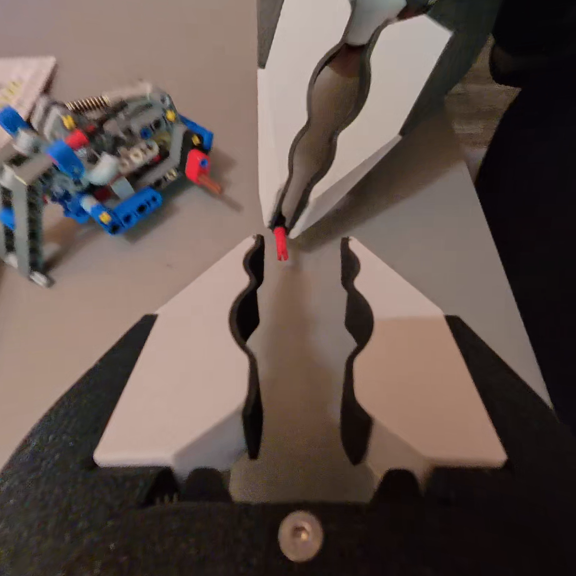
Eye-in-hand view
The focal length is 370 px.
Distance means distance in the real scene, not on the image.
From pixel (160, 496) to pixel (399, 424) it is 4.3 cm.
Pixel (179, 70) lies at roughly 25.7 cm from the camera.
The distance from the camera to pixel (281, 138) exceeds that to pixel (160, 496) by 9.0 cm.
